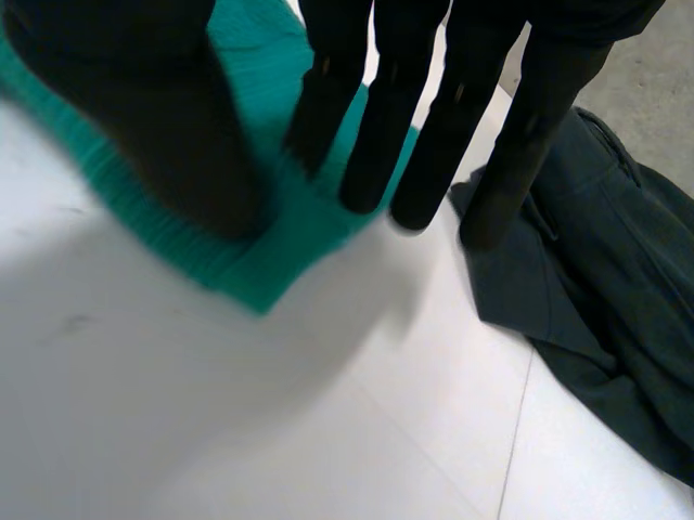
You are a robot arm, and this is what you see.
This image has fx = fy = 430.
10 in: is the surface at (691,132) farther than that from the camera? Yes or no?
yes
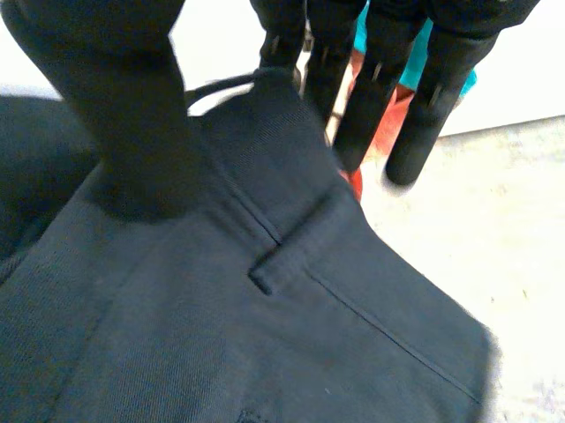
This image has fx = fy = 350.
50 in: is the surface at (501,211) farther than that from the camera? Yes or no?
no
